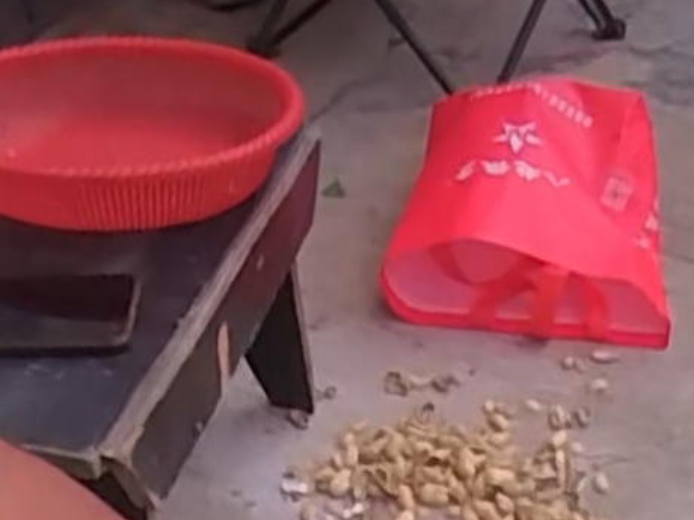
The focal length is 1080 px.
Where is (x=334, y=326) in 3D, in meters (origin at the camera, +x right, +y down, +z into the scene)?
(-0.015, 0.077, 1.258)

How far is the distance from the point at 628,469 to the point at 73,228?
57.3cm

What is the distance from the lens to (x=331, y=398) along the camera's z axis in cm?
112.0

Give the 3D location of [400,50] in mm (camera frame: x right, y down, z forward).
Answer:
(99, -390, 2009)

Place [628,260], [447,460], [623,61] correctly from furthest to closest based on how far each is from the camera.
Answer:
[623,61] > [628,260] > [447,460]

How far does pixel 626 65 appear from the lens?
2.097 metres

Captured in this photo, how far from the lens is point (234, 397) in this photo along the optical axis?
113.1cm

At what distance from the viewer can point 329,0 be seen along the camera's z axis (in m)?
2.249

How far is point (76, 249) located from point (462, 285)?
1.884ft

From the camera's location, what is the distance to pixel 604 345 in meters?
1.225

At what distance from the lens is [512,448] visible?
40.76 inches

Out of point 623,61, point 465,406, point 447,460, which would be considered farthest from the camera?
point 623,61

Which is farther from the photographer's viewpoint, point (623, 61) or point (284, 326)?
point (623, 61)

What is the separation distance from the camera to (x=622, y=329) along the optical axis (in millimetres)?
1218

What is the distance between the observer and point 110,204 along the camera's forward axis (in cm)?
76.7

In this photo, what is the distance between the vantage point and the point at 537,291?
1.222 metres

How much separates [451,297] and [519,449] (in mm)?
281

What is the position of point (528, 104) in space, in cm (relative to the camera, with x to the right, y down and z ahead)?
(25.0, -21.4, 148.8)

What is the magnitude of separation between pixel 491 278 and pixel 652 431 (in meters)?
0.259

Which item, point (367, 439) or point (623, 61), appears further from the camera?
point (623, 61)

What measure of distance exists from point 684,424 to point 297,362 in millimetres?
392

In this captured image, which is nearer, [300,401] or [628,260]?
[300,401]

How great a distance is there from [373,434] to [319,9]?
150.7 cm
